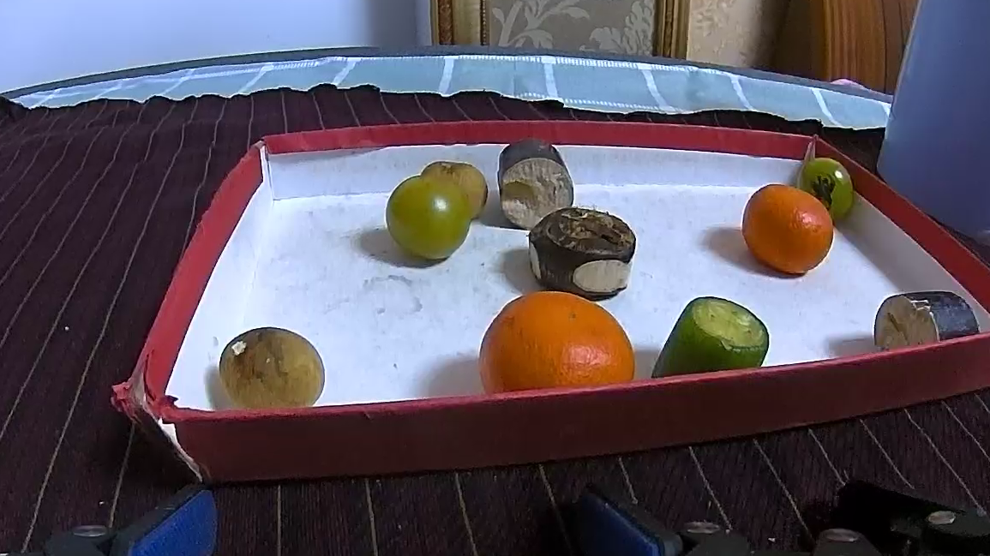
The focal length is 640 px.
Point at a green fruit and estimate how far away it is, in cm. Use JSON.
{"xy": [429, 212], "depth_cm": 24.2}
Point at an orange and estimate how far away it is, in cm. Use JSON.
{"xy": [554, 339], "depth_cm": 16.0}
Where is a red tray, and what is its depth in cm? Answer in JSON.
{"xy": [325, 185], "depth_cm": 30.2}
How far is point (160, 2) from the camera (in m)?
0.801
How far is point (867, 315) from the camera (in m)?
0.215
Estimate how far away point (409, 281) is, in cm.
24.6
